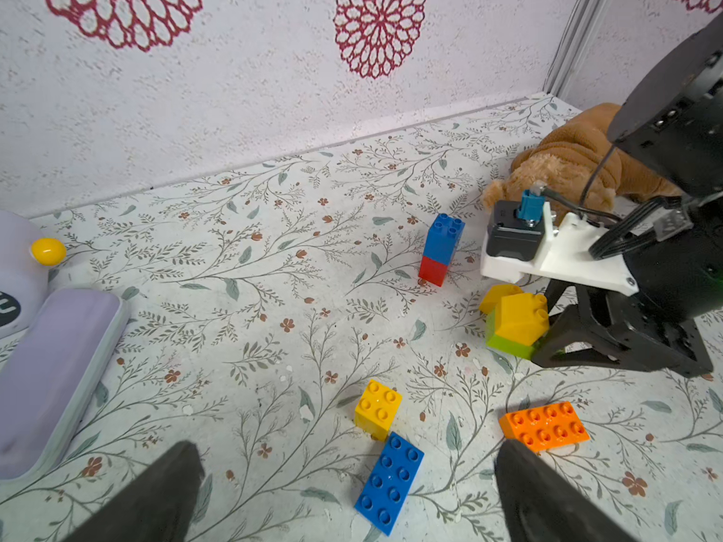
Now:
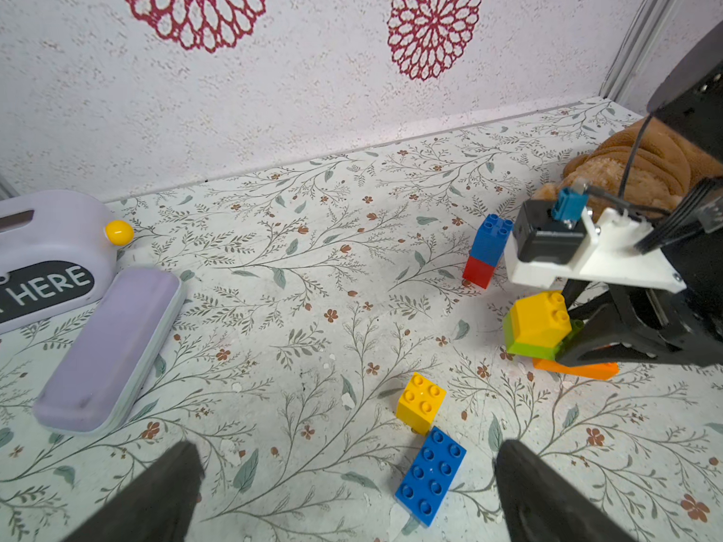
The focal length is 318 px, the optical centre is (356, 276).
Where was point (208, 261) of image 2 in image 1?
[154, 276]
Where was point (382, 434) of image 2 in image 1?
[341, 444]
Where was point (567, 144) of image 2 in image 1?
[515, 139]
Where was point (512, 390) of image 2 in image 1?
[468, 386]
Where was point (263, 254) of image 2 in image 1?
[214, 264]
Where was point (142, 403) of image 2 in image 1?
[81, 438]
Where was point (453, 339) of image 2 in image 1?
[410, 340]
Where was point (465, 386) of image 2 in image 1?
[423, 387]
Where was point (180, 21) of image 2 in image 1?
[106, 17]
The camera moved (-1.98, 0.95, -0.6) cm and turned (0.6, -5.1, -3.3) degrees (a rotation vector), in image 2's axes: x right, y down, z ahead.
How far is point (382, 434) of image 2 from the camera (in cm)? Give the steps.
Same point in image 1: (341, 444)
Lens distortion: small, but non-square pixels can throw off triangulation
Depth ≈ 29.4 cm
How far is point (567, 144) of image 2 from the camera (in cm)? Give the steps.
Same point in image 1: (515, 139)
Lens distortion: small, but non-square pixels can throw off triangulation
Depth ≈ 57.4 cm
